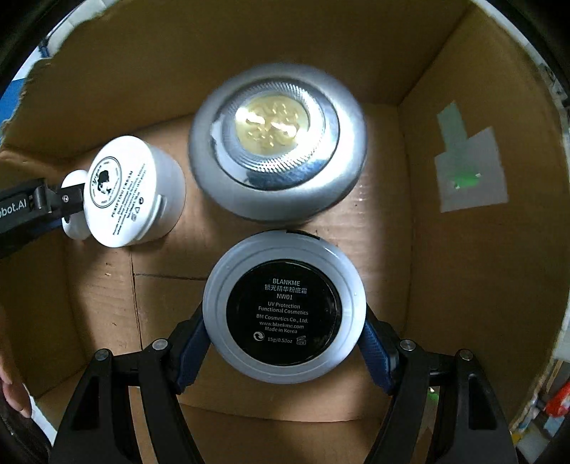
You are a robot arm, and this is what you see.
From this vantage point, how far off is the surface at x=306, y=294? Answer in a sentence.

The camera's distance to the surface at x=306, y=294 comes out to 0.084 m.

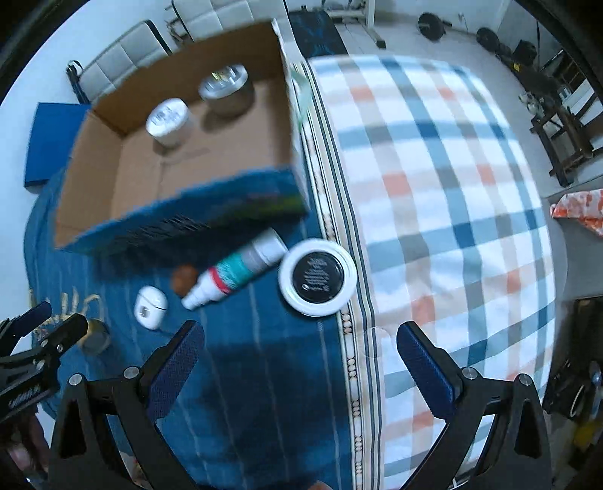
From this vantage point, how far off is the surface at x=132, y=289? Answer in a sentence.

The camera's distance to the surface at x=132, y=289 comes out to 0.267 m.

